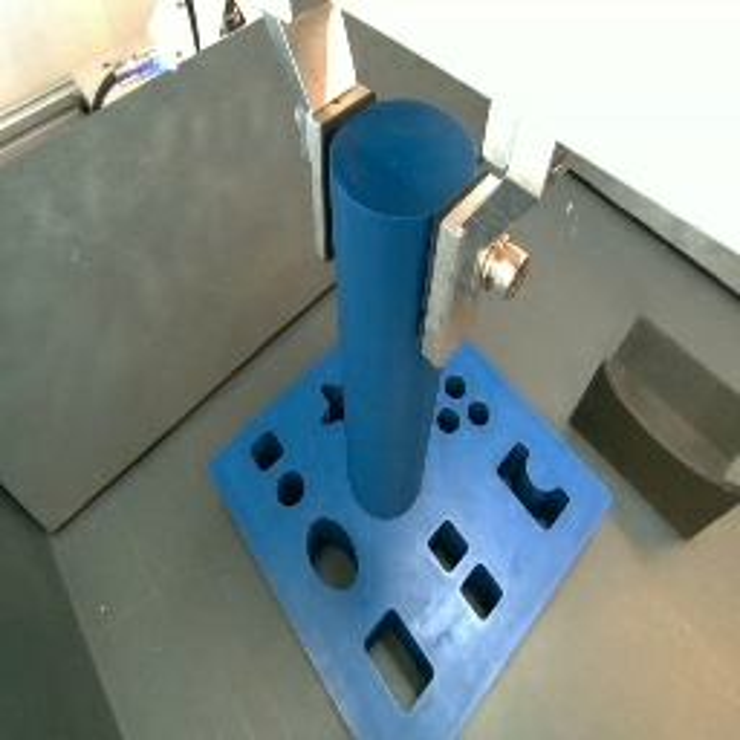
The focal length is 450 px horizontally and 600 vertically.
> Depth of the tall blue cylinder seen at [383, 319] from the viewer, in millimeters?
140 mm
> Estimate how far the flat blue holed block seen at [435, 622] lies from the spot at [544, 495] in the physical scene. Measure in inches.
4.6 in
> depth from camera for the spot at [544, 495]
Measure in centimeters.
35.1 cm
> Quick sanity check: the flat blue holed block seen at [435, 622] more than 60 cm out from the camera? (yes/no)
No
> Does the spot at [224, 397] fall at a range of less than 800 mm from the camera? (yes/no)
Yes
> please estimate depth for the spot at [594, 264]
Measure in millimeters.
512 mm
